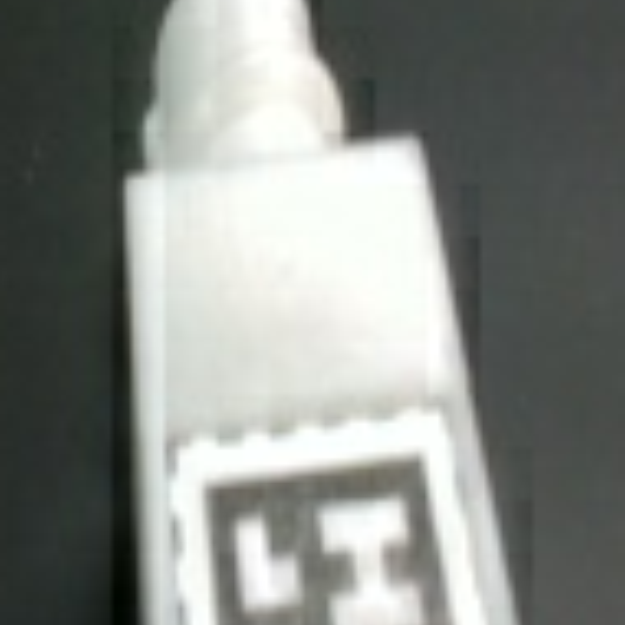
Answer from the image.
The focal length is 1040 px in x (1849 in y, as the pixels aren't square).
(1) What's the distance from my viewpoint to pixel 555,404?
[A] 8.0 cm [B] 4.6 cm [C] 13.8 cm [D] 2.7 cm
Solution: C
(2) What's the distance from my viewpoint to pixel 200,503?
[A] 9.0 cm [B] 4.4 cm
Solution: A
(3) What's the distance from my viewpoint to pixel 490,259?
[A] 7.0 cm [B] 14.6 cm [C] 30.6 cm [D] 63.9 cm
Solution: B
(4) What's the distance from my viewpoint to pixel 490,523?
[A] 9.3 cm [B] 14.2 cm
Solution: A
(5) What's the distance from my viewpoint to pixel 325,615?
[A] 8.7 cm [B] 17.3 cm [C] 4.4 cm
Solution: A
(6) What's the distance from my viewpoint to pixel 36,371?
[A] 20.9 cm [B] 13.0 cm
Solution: B
